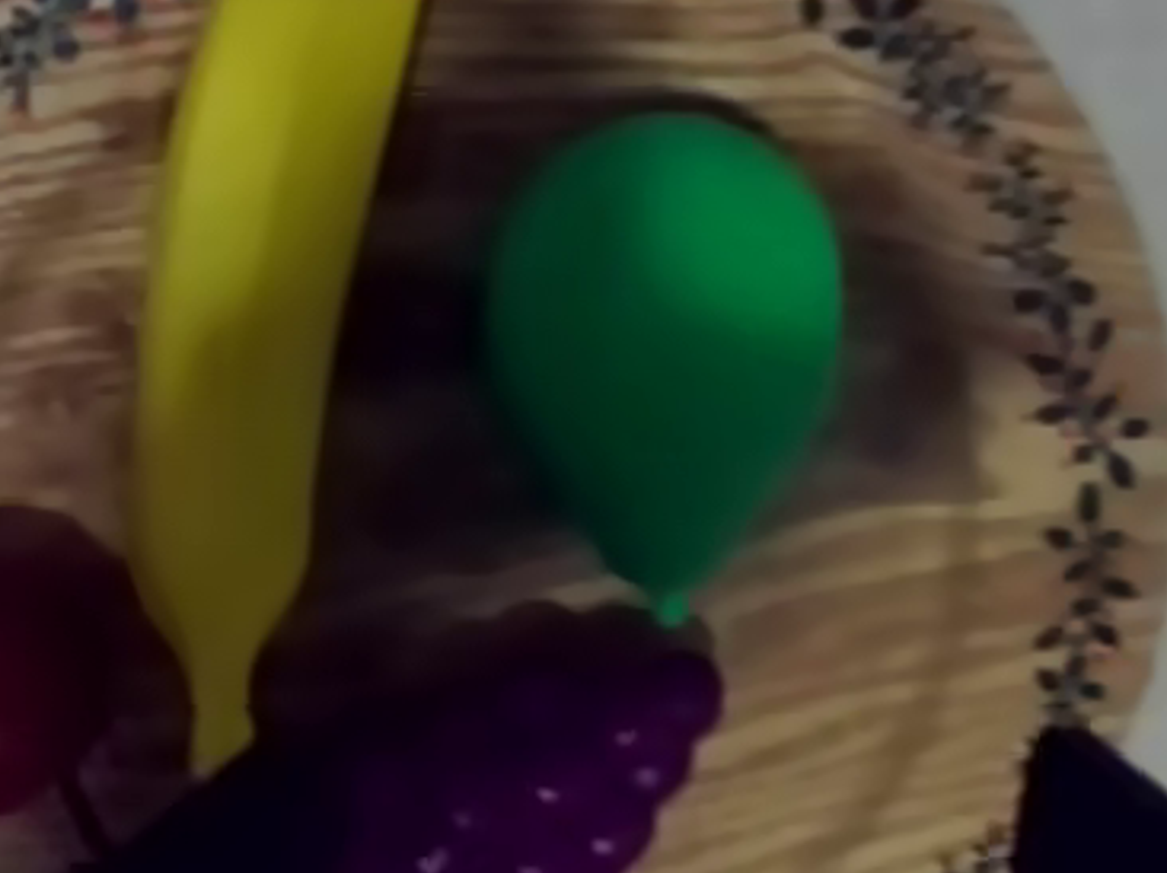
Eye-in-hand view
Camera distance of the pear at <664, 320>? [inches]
7.5 in
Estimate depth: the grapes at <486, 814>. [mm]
214 mm
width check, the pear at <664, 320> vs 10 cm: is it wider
no
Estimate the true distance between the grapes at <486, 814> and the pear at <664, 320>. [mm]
94 mm
